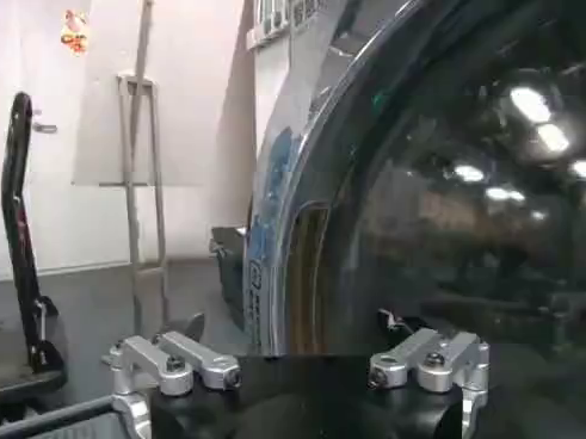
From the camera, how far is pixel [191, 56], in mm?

1395

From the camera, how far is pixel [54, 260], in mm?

2765

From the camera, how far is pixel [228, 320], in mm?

1870

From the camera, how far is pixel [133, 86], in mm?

1300

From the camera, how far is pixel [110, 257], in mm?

2990

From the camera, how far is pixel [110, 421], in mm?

722

